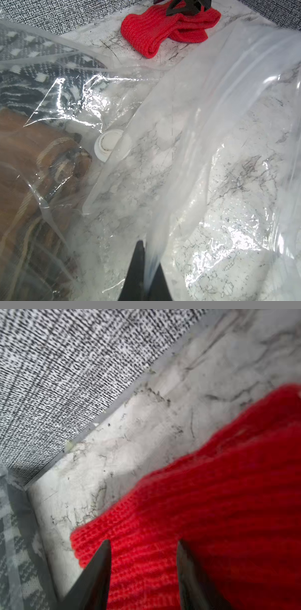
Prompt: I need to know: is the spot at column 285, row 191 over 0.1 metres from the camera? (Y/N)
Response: Y.

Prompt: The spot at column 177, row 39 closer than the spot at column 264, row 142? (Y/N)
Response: N.

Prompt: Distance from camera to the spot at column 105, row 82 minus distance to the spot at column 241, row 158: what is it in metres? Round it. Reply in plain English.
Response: Around 0.05 metres, I think.

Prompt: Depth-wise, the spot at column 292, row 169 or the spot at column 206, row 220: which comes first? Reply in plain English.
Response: The spot at column 206, row 220 is closer.

